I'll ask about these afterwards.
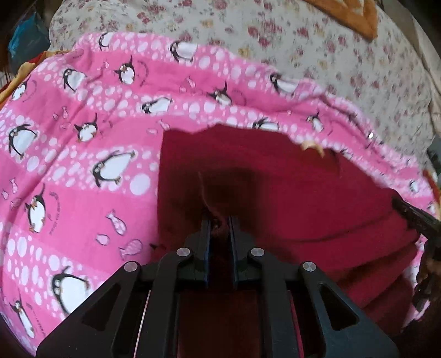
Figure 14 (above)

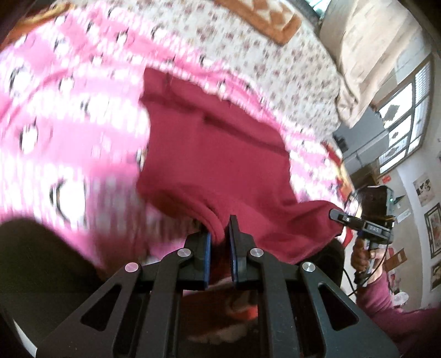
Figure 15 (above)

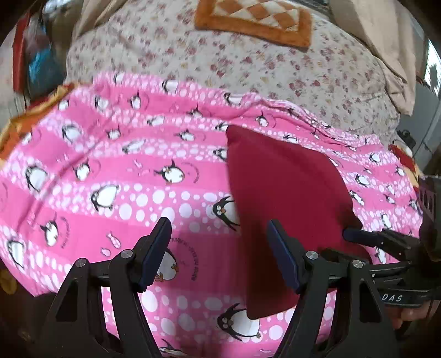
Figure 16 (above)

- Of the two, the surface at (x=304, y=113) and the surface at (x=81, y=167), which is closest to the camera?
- The surface at (x=81, y=167)
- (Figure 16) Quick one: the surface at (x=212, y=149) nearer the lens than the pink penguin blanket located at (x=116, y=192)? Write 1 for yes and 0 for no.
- 0
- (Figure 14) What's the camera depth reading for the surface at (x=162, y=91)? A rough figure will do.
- ~10 inches
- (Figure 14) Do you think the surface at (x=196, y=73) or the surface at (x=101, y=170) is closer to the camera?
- The surface at (x=101, y=170)
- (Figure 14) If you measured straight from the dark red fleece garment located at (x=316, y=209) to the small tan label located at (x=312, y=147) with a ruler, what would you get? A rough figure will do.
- ~5 inches
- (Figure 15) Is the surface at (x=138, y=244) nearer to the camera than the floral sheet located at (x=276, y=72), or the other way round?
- The surface at (x=138, y=244)
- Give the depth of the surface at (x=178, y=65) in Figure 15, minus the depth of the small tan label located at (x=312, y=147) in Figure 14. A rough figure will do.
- 8 inches
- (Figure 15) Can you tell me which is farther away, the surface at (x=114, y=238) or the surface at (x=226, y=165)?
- The surface at (x=226, y=165)
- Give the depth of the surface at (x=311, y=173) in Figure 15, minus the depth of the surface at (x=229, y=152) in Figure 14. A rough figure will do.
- 16 inches
